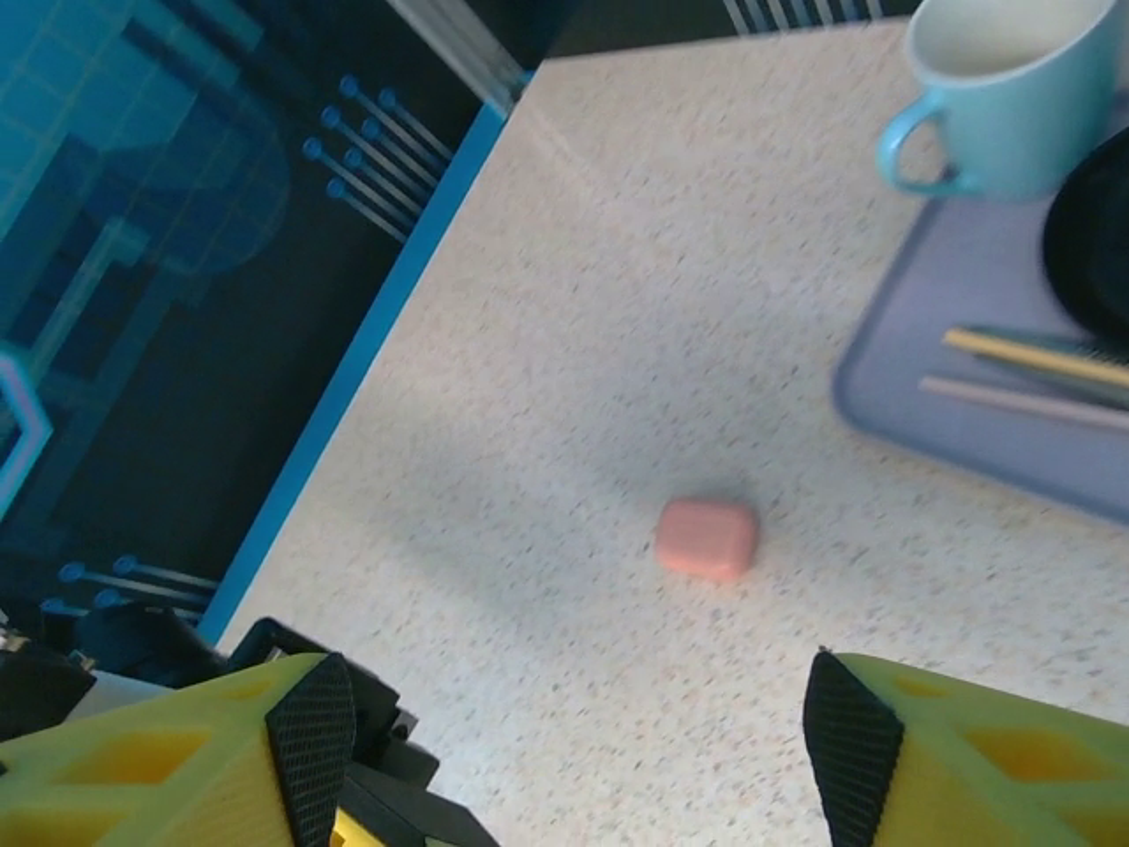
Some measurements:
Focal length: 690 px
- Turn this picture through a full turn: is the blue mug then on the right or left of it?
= right
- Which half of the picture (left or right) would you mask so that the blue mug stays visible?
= left
